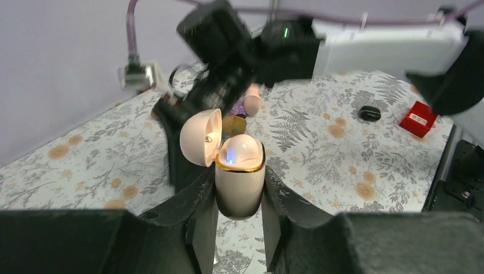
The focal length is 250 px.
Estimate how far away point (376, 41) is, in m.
0.292
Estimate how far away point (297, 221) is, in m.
0.067
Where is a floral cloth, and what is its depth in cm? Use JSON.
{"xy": [353, 162], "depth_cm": 56.9}
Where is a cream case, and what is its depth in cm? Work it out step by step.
Position in the image: (237, 157)
Opposite edges: (199, 113), (259, 205)
Apparent size = sqrt((259 - 199)^2 + (205 - 113)^2) = 110 px
Physical size ≈ 5.0 cm
Distance from the camera = focal length * physical size / apparent size = 250 * 5.0 / 110 = 11.4 cm
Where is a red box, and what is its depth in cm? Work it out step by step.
Position in the image: (417, 123)
Opposite edges: (409, 112), (430, 128)
Apparent size = sqrt((430 - 409)^2 + (128 - 112)^2) = 26 px
Physical size ≈ 6.8 cm
Distance from the camera = focal length * physical size / apparent size = 250 * 6.8 / 26 = 65.4 cm
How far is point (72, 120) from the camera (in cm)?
57.7
